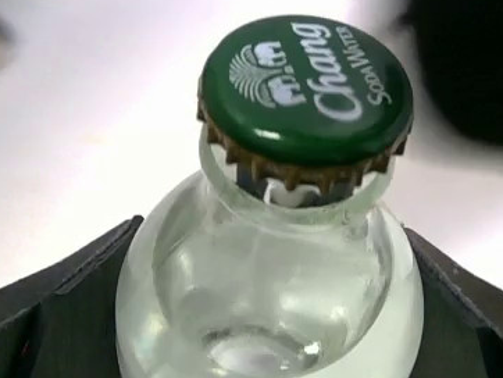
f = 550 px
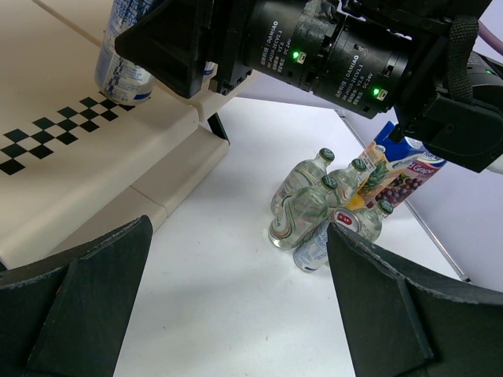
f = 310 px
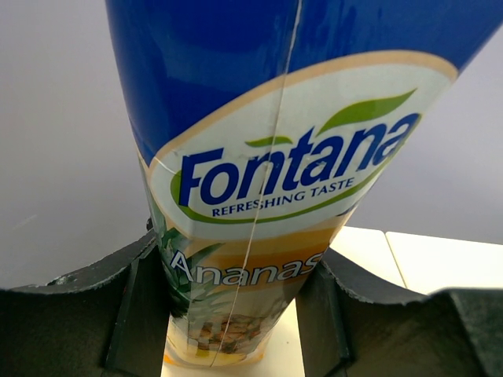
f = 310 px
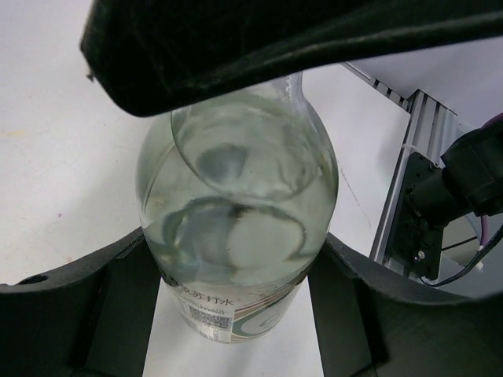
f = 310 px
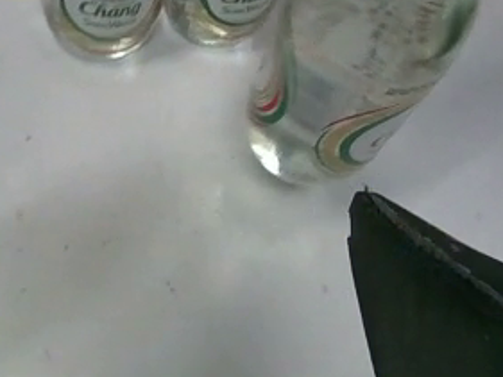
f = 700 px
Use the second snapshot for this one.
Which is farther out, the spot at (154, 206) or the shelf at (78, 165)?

spot at (154, 206)

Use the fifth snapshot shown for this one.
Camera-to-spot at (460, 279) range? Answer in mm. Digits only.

100

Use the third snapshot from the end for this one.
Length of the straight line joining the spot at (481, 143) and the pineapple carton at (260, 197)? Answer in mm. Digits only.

381

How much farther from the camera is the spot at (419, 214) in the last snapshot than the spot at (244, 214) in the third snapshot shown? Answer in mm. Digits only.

310

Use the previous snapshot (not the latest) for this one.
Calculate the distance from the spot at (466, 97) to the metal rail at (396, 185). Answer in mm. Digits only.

290

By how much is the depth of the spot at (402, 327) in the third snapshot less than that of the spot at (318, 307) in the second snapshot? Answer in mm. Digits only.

471

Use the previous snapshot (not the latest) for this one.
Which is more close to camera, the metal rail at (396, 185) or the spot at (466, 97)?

metal rail at (396, 185)

